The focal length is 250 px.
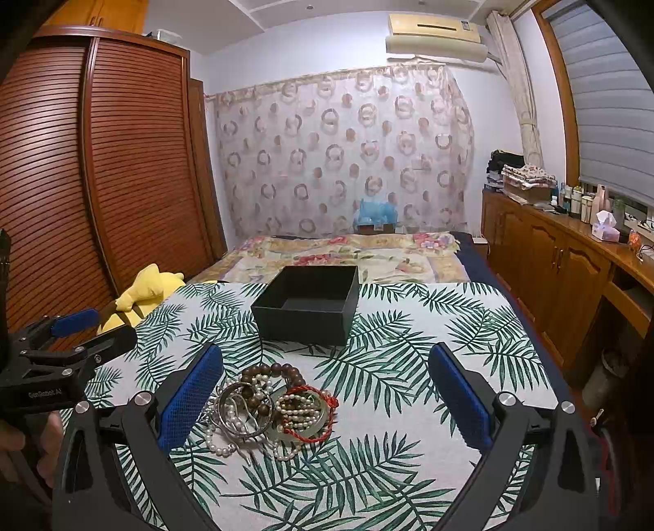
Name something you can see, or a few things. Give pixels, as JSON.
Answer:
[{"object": "slatted wardrobe", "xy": [101, 184]}, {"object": "red cord bracelet", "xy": [313, 413]}]

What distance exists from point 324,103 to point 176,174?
1391mm

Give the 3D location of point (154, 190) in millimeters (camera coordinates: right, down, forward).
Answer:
(-842, -415, 976)

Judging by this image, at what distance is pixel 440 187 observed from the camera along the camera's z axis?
6.233 feet

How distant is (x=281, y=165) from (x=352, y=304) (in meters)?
2.057

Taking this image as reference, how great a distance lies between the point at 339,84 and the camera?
5.533ft

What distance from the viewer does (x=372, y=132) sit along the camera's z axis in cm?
184.1

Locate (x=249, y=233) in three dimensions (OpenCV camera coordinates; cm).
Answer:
(-77.1, -42.5, 244.3)

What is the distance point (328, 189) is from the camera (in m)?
2.123

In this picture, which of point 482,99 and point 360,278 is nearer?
point 360,278

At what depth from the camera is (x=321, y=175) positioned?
2.074 meters

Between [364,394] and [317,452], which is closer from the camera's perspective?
[317,452]

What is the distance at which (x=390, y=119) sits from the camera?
175.9 cm

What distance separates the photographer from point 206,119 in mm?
1954

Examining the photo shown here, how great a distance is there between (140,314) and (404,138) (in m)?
2.127

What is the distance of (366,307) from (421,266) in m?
0.842

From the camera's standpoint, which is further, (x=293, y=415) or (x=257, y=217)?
(x=257, y=217)

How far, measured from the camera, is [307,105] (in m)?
1.813
